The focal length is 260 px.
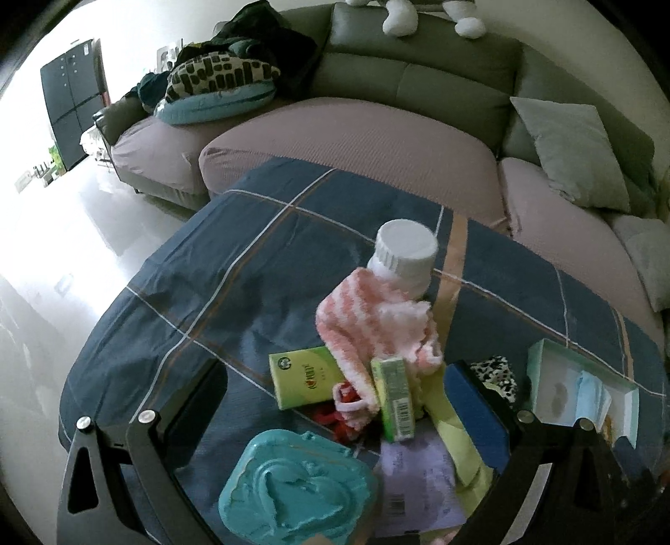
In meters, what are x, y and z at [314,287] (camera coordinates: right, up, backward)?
(-0.021, 0.001, -0.272)

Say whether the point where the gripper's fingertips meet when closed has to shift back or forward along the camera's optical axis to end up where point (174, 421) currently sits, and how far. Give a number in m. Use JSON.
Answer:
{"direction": "back", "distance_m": 0.068}

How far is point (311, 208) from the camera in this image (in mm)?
339

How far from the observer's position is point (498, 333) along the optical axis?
0.811 ft

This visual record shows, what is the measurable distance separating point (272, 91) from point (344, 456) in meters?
1.00

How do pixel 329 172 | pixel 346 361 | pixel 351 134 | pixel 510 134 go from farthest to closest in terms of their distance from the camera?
pixel 510 134, pixel 351 134, pixel 329 172, pixel 346 361

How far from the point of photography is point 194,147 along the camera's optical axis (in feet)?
1.95

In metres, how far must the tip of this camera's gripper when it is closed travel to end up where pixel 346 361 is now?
0.07

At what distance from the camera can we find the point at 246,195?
35.1 cm

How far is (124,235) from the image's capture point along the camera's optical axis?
3.263 feet

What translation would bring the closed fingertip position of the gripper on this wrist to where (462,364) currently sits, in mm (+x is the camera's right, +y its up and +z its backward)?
(55, 2, 34)

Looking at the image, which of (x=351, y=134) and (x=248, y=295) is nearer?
(x=248, y=295)

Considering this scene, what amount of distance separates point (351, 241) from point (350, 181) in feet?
0.47

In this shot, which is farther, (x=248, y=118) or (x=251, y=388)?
(x=248, y=118)

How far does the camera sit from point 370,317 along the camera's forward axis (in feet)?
0.66

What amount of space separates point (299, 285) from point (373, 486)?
0.20 m

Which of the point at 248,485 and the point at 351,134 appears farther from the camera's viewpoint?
the point at 351,134

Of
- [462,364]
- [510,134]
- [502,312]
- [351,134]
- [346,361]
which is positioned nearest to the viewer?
[462,364]

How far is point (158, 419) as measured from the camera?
0.06 m

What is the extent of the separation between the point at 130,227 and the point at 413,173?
1.37 m

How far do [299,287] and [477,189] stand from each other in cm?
43.1

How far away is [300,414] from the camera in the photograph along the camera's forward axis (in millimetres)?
201

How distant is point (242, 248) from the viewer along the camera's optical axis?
0.942 feet

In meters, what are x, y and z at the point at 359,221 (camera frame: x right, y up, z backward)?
(0.034, 0.090, -0.335)

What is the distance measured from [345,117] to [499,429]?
728 millimetres

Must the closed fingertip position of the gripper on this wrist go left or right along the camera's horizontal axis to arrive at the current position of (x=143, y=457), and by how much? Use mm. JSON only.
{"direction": "left", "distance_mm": 51}

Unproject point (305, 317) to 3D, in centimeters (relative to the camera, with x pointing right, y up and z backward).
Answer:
(-2.8, -2.9, -25.5)
